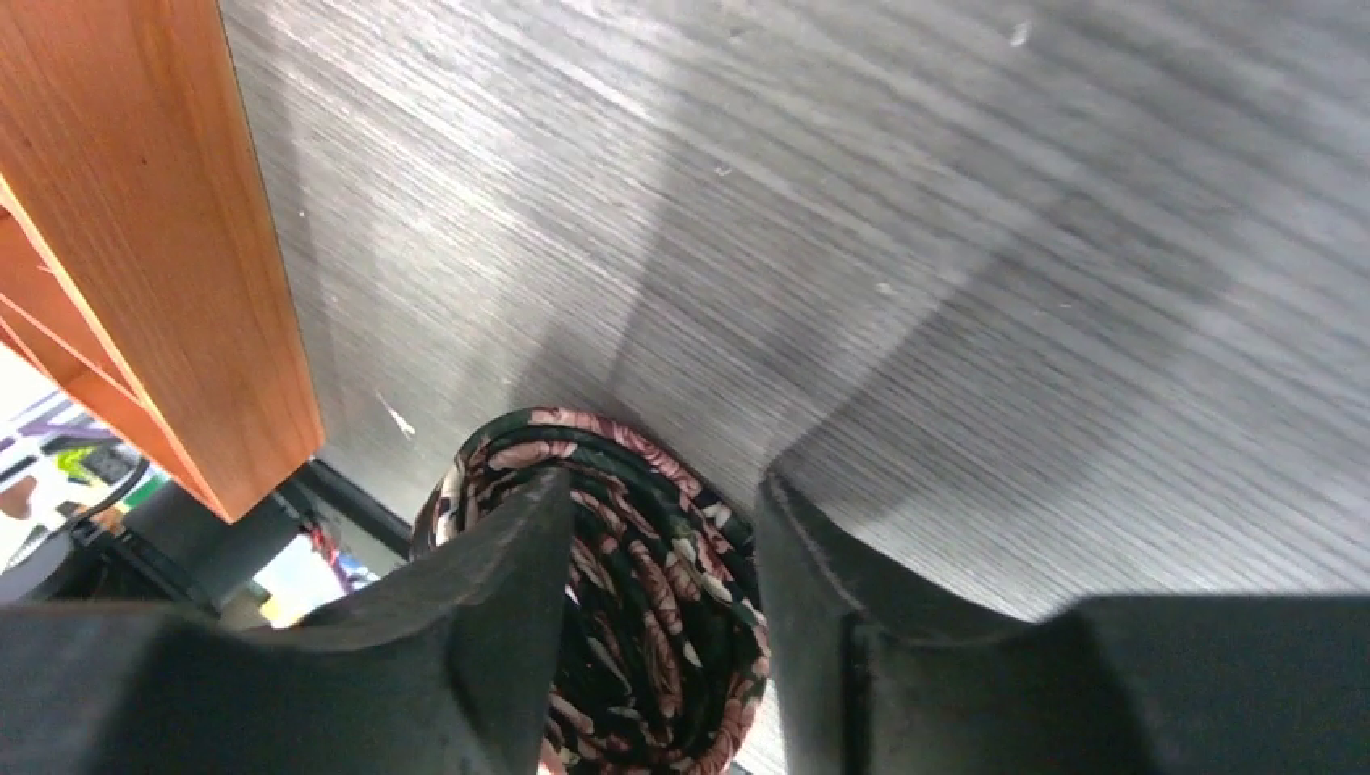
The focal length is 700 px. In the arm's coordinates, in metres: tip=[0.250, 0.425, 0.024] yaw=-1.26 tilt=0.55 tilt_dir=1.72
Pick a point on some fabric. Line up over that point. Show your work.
Fabric: at (663, 662)
Going straight down, the gripper lands at: (690, 444)
Error right in the image ≈ 0.015 m (measured in the arm's xy plane; from this camera angle, the point appears left of the landing spot)
Error up in the image ≈ -0.025 m
Image right, in the arm's axes = (cos(yaw), sin(yaw)) = (cos(-1.26), sin(-1.26)) = (0.306, -0.952)
Image up, in the arm's axes = (-sin(yaw), cos(yaw)) = (0.952, 0.306)
Move = error right × image right + error up × image up = 0.015 × (0.306, -0.952) + (-0.025) × (0.952, 0.306) = (-0.019, -0.022) m
New position = tip + move = (0.250, 0.425) + (-0.019, -0.022) = (0.231, 0.403) m
Distance to move = √((-0.019)² + (-0.022)²) = 0.029 m
Lined up before the move (within 0.02 m)? 0.029 ≥ 0.02, so no
